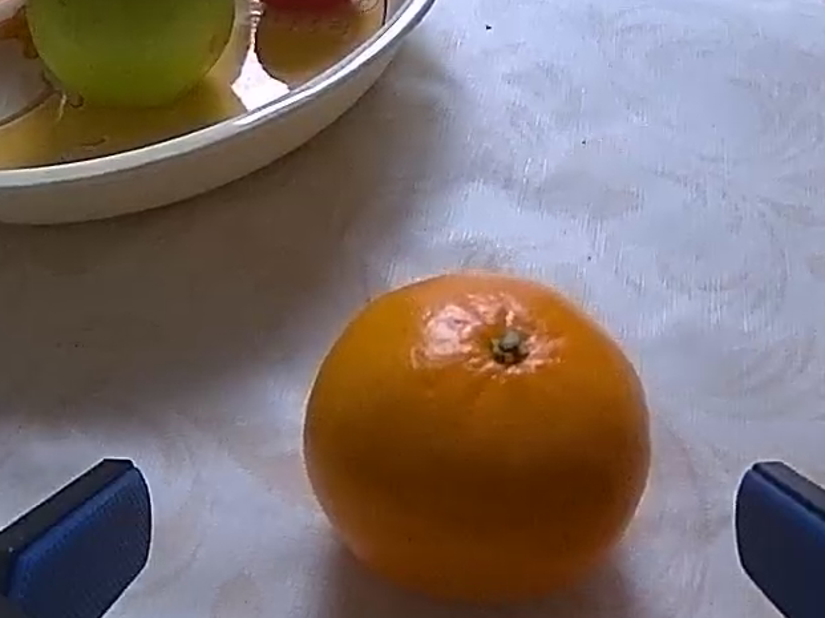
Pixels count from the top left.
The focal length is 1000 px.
A rangefinder aimed at the green apple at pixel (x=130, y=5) accidentally measured the orange at pixel (x=477, y=431) instead. Is the resulting reading for the green apple too low or too high? Answer in JSON.
Answer:
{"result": "too low"}
Would the orange at pixel (x=477, y=431) need a longer hook than the green apple to pull it in to the camera? Answer in JSON.
Answer:
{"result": "no"}
Suppose I rotate this shot 90° counterclockwise to make it portrait. Will the orange at pixel (x=477, y=431) sit lower or higher in the frame than the green apple? Answer in JSON.
Answer:
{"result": "higher"}
If the green apple and the orange at pixel (x=477, y=431) swapped places, which way would the green apple have to move across the image, left or right? Answer in JSON.
Answer:
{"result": "right"}
